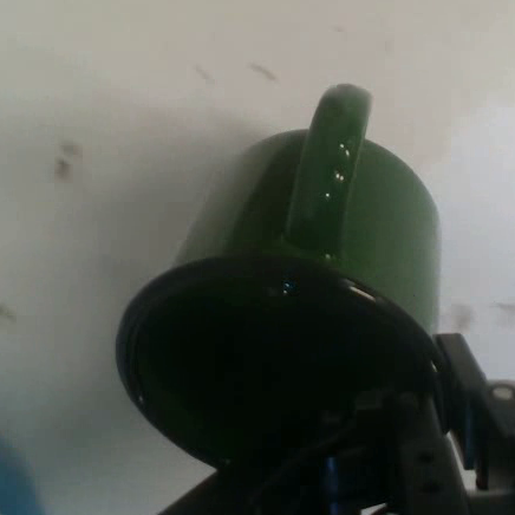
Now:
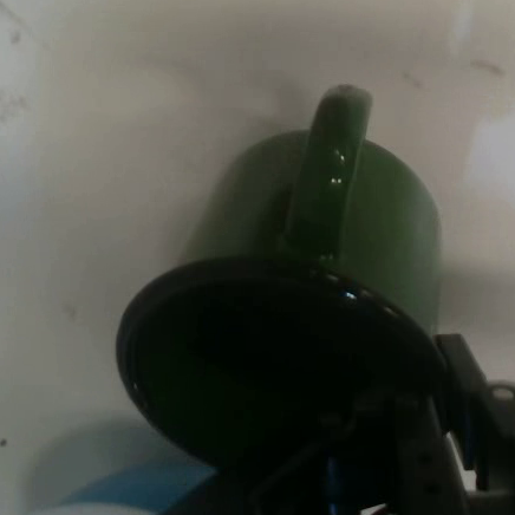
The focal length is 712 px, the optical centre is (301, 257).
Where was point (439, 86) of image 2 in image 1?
[227, 90]
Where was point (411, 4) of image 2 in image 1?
[211, 21]
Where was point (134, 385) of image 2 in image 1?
moved
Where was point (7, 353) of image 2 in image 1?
out of view
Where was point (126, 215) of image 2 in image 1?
out of view
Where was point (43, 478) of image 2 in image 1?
out of view
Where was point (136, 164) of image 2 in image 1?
out of view
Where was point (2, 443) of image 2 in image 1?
out of view
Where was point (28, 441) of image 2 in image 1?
out of view
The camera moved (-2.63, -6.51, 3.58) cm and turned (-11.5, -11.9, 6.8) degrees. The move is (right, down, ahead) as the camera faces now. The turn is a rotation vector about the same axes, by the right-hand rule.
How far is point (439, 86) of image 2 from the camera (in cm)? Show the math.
Same point in image 1: (227, 90)
Lens distortion: small
Corrected for the turn = (227, 90) rotated by (11.5, 11.9, -6.8) degrees = (346, -68)
Parallax in y = -68 - 86 = -154 px
Pixels from centre = -68 - 257 = -325 px
Depth = (focal length * move down - pixels from centre * move ahead) / parallax = (712 * (-6.51) - (-325) * 3.58) / (-154) = (-4635.12 - (-1163.5)) / (-154) = -3471.62 / (-154) = 22.5 cm
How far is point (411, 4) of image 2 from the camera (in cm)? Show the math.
Same point in image 1: (211, 21)
Lens distortion: small
Corrected for the turn = (211, 21) rotated by (11.5, 11.9, -6.8) degrees = (320, -144)
Parallax in y = -144 - 4 = -148 px
Pixels from centre = -144 - 257 = -401 px
Depth = (focal length * move down - pixels from centre * move ahead) / parallax = (712 * (-6.51) - (-401) * 3.58) / (-148) = (-4635.12 - (-1435.58)) / (-148) = -3199.54 / (-148) = 21.6 cm
